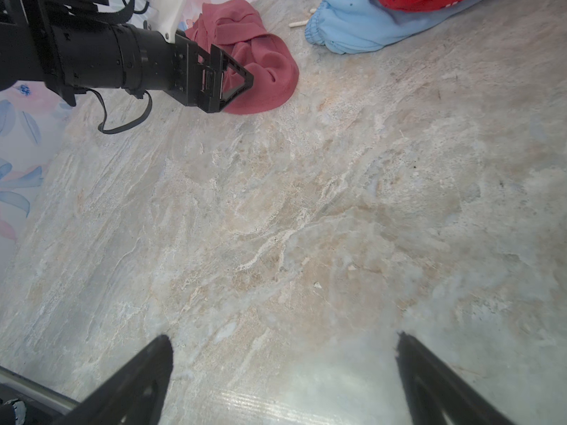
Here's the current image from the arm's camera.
Q1. If I want the fingers aimed exactly at the light blue garment at (349, 25), how do I shift them without going forward?
1. left 88 millimeters, up 152 millimeters
2. right 88 millimeters, up 152 millimeters
3. right 88 millimeters, down 152 millimeters
4. left 88 millimeters, down 152 millimeters
A1. 2. right 88 millimeters, up 152 millimeters

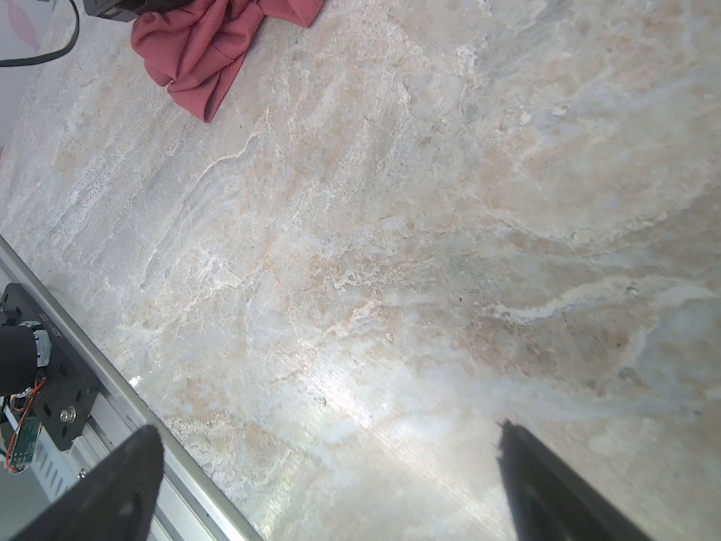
Q2. If I want the fingers aimed exactly at the cloth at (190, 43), how do I shift them without going forward?
1. right 110 millimeters, down 91 millimeters
2. right 110 millimeters, up 91 millimeters
3. left 110 millimeters, down 91 millimeters
4. left 110 millimeters, up 91 millimeters
A2. 4. left 110 millimeters, up 91 millimeters

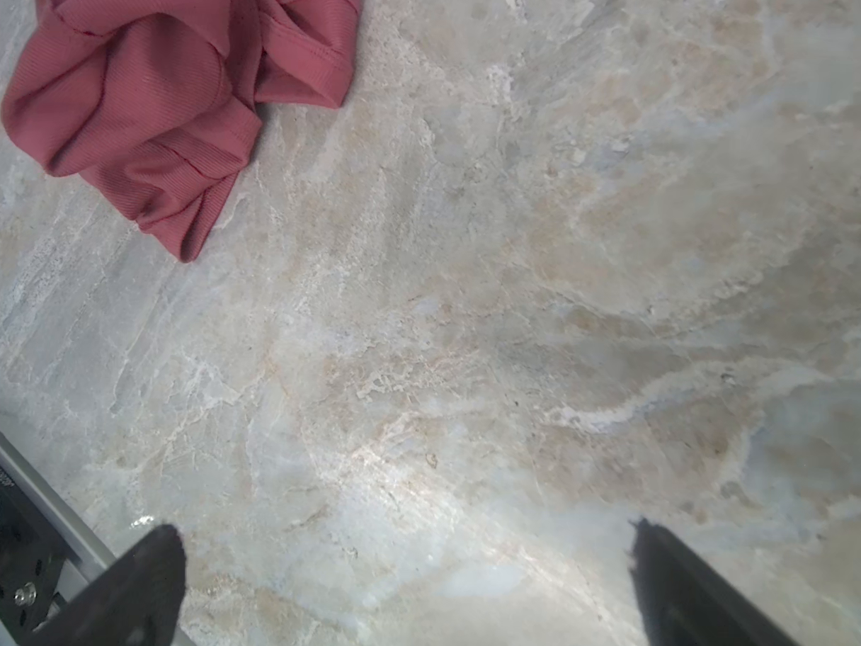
Q3. If I want the fingers aimed exactly at the cloth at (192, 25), how do I shift them without going forward?
1. left 102 millimeters, up 87 millimeters
2. left 102 millimeters, down 87 millimeters
3. right 102 millimeters, down 87 millimeters
4. right 102 millimeters, up 87 millimeters
A3. 1. left 102 millimeters, up 87 millimeters

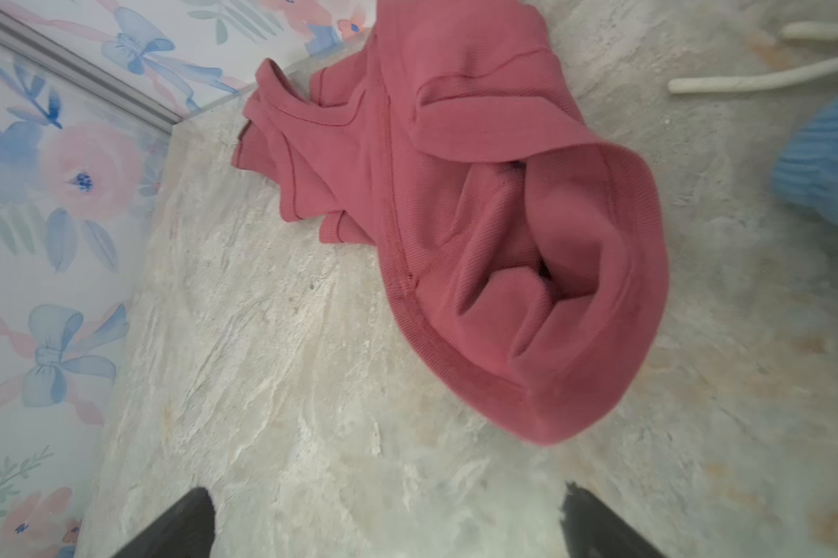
Q4. If I want the fingers aimed exactly at the cloth at (442, 154), how do I shift them without going forward?
1. right 35 millimeters, down 65 millimeters
2. left 35 millimeters, up 65 millimeters
3. left 35 millimeters, down 65 millimeters
4. right 35 millimeters, up 65 millimeters
A4. 4. right 35 millimeters, up 65 millimeters

